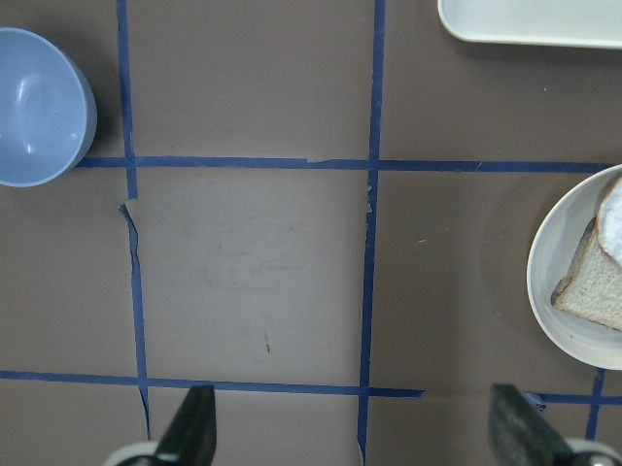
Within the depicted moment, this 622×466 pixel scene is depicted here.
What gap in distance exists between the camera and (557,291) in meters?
0.44

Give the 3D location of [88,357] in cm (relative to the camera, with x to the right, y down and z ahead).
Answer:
(-24.5, 13.4, 49.0)

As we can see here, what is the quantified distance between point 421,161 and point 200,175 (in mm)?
216

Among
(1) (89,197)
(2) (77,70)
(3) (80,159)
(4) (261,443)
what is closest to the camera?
(2) (77,70)

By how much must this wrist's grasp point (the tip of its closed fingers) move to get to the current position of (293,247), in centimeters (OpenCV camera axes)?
(-3.3, -4.5, 29.5)

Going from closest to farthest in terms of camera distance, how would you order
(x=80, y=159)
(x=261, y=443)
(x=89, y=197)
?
(x=80, y=159)
(x=89, y=197)
(x=261, y=443)

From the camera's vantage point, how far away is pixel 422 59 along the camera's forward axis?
1.363 feet

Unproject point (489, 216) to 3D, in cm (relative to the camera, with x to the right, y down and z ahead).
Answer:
(17.1, -1.8, 43.9)

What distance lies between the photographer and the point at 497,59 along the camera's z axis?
41.2 cm

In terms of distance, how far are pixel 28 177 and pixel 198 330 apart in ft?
0.72

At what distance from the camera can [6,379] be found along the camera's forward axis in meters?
0.50

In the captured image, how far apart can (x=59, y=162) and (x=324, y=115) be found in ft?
0.84

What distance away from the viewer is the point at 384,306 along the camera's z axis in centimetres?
46.2

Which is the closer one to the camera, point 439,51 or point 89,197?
point 439,51

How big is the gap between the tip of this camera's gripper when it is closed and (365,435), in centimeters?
37.0

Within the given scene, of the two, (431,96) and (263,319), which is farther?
(263,319)

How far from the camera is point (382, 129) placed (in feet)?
1.41

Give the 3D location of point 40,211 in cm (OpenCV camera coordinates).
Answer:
(-28.0, -2.4, 46.2)

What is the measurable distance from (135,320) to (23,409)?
0.579 ft

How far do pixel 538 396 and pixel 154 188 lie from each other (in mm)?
451

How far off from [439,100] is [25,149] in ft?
1.32

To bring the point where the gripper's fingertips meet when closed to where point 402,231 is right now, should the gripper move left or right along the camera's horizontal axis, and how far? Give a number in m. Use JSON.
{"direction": "right", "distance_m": 0.076}

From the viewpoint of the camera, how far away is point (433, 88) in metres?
0.42

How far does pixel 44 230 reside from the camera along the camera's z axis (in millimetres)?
466

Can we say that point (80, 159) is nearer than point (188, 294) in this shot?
Yes

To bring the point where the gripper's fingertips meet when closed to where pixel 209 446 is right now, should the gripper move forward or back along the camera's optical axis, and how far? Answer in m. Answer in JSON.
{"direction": "back", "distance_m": 0.021}

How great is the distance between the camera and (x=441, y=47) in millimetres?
412
